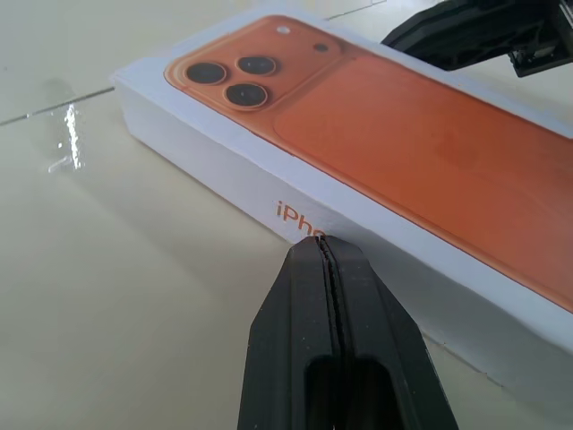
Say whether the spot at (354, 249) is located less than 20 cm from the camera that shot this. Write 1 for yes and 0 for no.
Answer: 1
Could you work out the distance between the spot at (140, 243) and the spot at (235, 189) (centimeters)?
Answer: 3.4
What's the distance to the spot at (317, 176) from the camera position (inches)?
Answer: 3.8
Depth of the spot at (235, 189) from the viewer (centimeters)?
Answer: 11.2
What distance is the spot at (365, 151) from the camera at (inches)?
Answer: 4.1
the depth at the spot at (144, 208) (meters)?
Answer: 0.119
